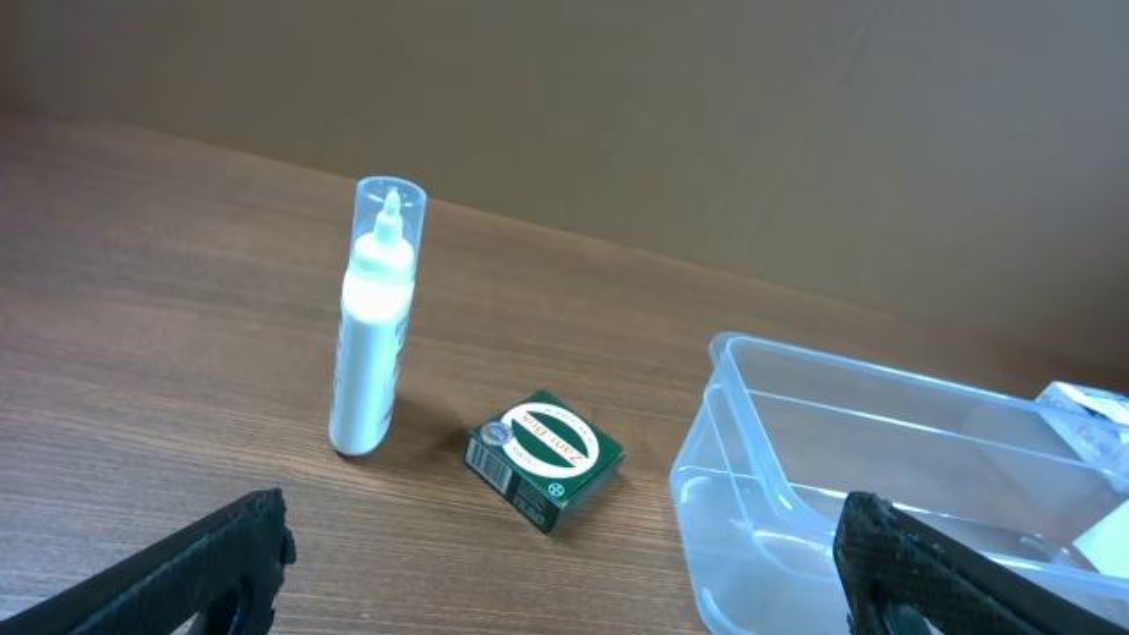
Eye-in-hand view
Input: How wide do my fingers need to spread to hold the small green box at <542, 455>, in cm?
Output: 6.6 cm.
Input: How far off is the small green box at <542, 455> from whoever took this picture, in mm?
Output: 298 mm.
